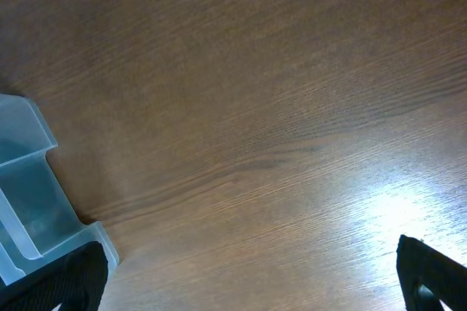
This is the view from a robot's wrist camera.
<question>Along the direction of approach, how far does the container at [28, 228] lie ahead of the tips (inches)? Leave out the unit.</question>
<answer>5.3</answer>
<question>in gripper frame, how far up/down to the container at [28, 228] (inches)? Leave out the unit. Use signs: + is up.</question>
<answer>-4.0</answer>
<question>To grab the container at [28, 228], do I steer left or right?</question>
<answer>left</answer>
